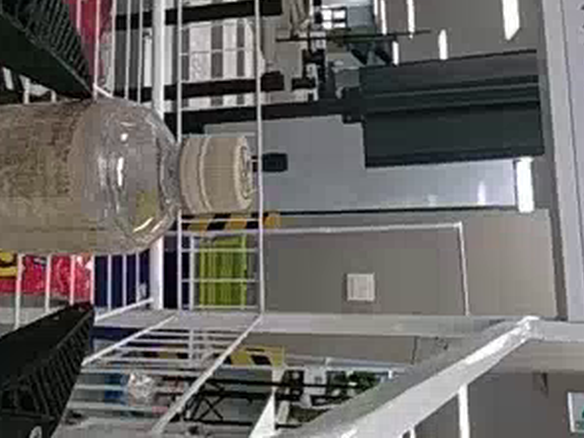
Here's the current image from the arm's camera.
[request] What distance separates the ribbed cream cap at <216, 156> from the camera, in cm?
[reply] 15.3 cm.
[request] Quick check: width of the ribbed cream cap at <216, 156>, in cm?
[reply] 2.8 cm.
